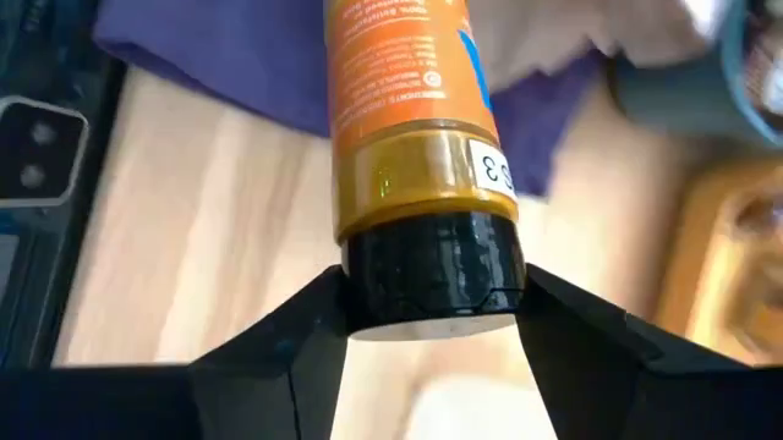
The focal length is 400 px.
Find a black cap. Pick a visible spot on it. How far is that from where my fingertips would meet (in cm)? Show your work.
Where the fingertips would meet: pixel (428, 288), depth ≈ 10.9 cm
Black cap: pixel (433, 264), depth ≈ 8.1 cm
Ahead = object depth - fingertip depth = 8.1 - 10.9 = -2.8 cm
Right of the fingertips ≈ -0.2 cm
Down from the fingertips ≈ -1.0 cm
Distance = √(ahead² + right² + down²) = √((-2.8)² + (-0.2)² + (-1.0)²) = 3.0 cm
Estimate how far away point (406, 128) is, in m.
0.090
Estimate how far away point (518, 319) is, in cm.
10.1
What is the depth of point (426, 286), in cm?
8.0
